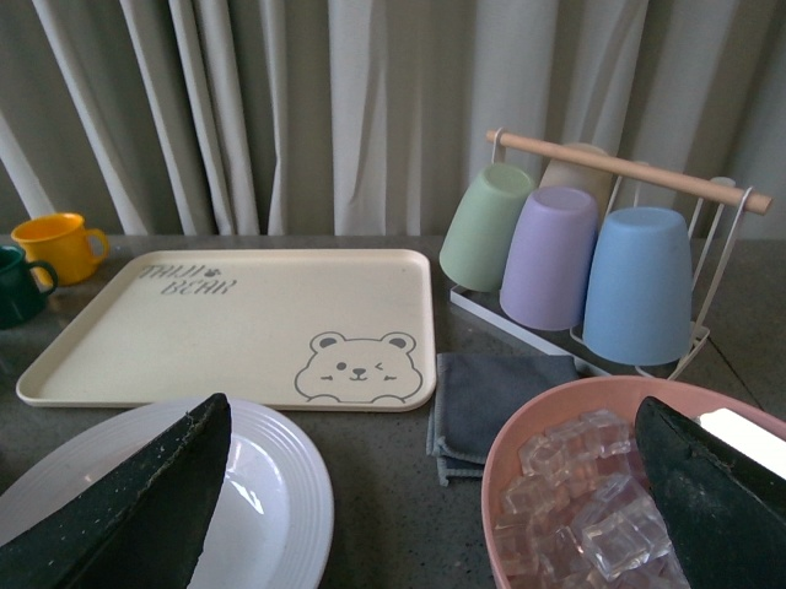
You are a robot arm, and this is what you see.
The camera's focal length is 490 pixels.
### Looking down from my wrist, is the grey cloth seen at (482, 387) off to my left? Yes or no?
no

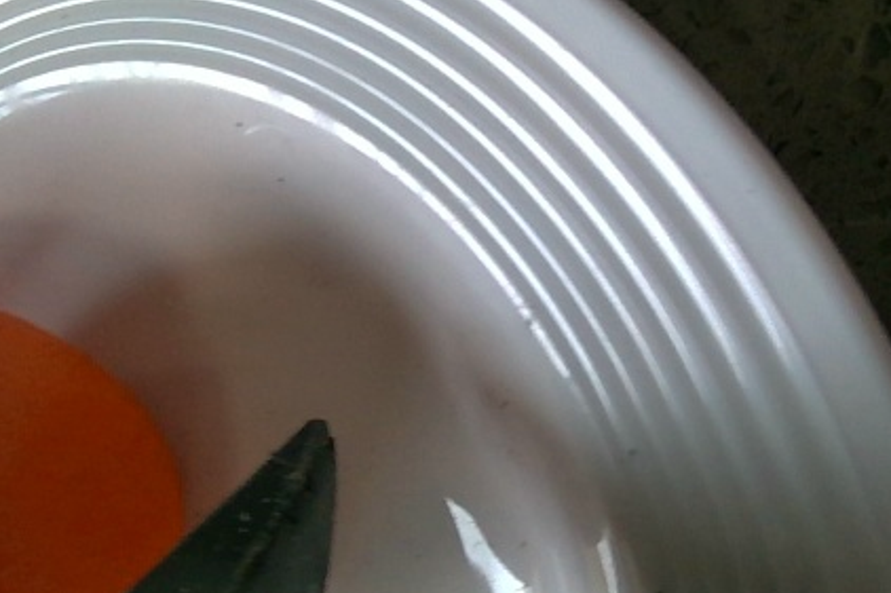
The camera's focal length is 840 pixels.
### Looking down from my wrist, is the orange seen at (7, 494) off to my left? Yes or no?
yes

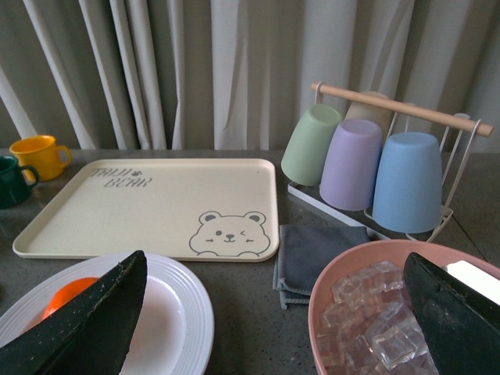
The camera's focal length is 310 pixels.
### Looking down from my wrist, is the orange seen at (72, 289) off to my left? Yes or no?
yes

